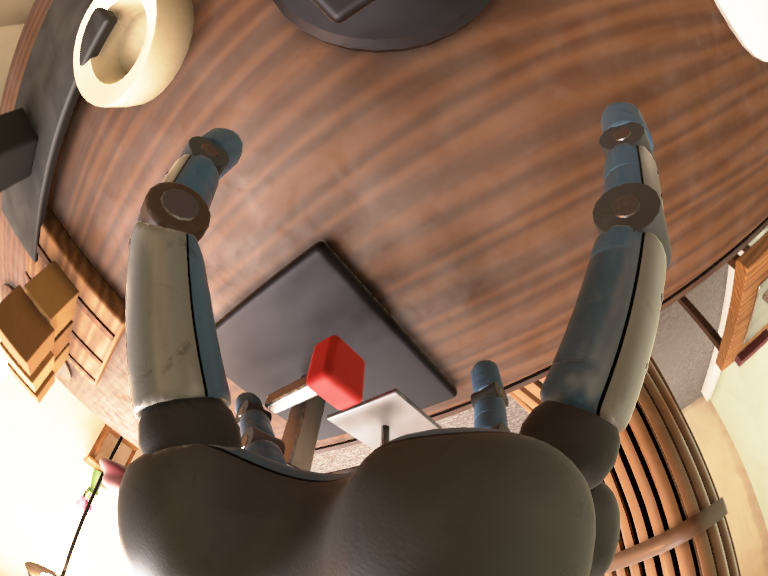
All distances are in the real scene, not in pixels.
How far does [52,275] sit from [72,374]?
49.1 cm

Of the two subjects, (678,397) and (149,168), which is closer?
(149,168)

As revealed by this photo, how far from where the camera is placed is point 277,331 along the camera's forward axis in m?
0.272

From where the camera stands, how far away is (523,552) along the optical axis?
0.020m

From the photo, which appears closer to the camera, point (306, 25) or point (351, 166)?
point (306, 25)

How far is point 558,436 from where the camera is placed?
0.152 ft

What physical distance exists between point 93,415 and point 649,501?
3.714 m

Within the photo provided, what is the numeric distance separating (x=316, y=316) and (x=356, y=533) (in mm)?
239

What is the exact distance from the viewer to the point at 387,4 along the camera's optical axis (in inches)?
4.86

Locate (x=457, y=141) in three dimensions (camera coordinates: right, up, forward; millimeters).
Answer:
(49, 98, 185)

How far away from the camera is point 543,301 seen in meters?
0.253

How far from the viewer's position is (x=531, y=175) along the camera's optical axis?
7.59 inches

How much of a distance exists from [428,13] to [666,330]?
6.414 ft

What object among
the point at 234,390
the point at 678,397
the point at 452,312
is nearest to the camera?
the point at 452,312

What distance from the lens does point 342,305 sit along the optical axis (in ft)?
0.818

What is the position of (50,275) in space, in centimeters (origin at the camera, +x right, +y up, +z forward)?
(-41.3, 1.5, 21.7)

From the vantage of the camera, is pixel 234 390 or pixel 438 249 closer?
pixel 438 249

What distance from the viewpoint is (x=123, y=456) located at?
1875 millimetres

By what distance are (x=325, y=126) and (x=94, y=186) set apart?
26.3 cm

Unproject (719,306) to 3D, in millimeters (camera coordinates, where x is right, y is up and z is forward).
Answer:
(2101, -116, 1088)

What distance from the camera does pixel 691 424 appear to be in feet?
5.138

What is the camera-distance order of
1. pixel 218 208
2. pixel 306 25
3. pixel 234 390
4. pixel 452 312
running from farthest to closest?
pixel 234 390, pixel 452 312, pixel 218 208, pixel 306 25

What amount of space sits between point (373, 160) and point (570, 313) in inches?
8.92
